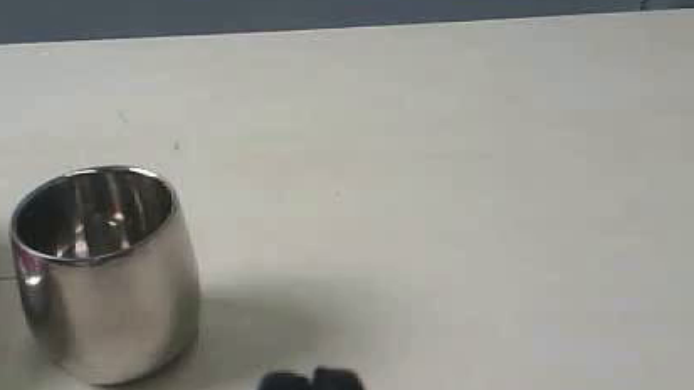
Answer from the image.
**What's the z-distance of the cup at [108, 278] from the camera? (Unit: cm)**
31.6

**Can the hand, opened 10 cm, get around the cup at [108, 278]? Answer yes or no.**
yes

